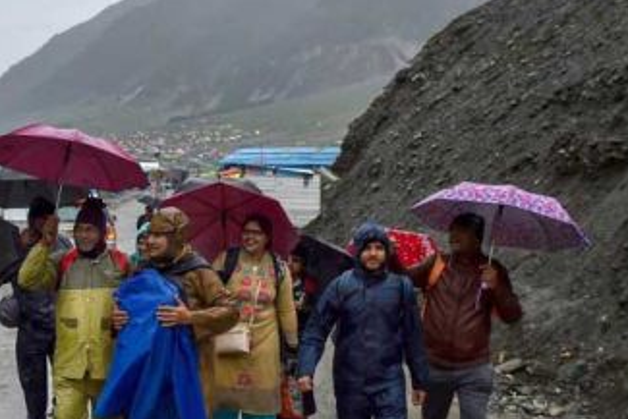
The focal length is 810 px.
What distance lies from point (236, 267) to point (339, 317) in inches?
33.6

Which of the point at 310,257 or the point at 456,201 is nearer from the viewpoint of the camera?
the point at 456,201

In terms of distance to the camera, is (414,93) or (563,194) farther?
(414,93)

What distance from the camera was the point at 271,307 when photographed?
5175mm

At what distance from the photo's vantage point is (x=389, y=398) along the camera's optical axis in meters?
4.50

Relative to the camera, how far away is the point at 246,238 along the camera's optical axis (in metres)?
5.21

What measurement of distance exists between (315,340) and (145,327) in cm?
103

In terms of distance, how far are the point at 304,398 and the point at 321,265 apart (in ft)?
3.66

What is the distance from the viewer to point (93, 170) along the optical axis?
5.53 metres

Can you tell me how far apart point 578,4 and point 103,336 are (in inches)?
493

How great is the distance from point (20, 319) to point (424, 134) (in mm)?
11429

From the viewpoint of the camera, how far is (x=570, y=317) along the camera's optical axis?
8.19 metres

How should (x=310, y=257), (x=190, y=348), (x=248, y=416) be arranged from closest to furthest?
(x=190, y=348), (x=248, y=416), (x=310, y=257)

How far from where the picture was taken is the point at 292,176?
76.3ft

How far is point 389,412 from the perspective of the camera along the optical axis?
4.48 metres

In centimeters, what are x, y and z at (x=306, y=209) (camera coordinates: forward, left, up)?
(2072, 24, -1)

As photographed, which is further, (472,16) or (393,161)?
(472,16)

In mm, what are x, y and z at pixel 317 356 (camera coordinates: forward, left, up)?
(4668, -15, -840)

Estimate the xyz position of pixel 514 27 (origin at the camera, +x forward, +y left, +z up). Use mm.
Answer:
(16883, -3789, 3488)

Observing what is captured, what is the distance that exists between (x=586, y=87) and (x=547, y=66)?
8.05 feet

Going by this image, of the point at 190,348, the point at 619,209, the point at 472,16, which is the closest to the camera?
the point at 190,348

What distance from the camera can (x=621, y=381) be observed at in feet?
22.9

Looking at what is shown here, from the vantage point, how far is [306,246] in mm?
6297
